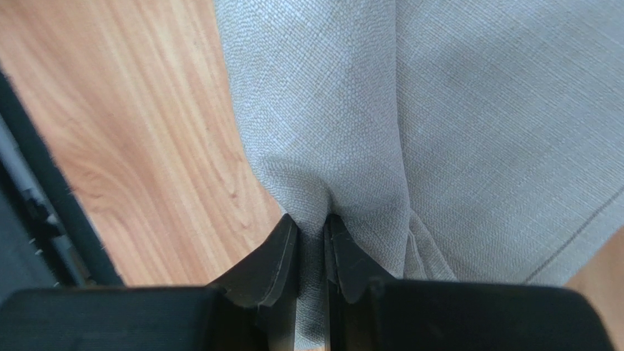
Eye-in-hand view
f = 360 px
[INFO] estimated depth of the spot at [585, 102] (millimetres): 127
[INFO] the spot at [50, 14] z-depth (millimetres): 149
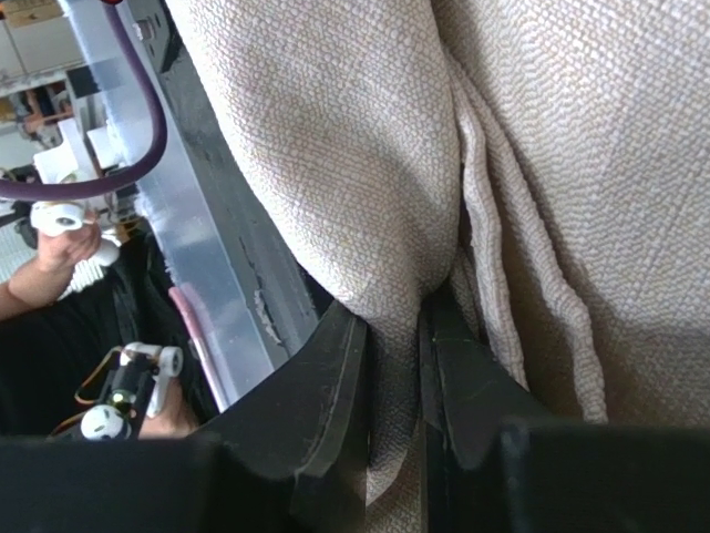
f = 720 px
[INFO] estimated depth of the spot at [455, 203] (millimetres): 118
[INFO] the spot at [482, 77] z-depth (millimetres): 113
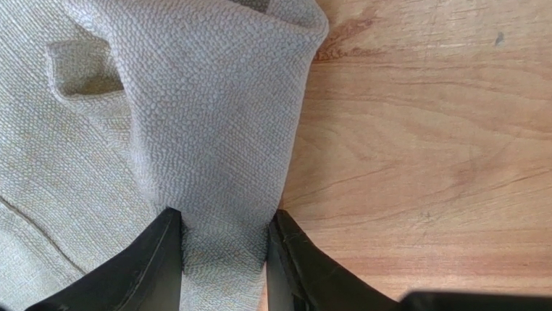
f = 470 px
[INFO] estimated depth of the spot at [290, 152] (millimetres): 131
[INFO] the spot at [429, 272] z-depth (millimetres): 158
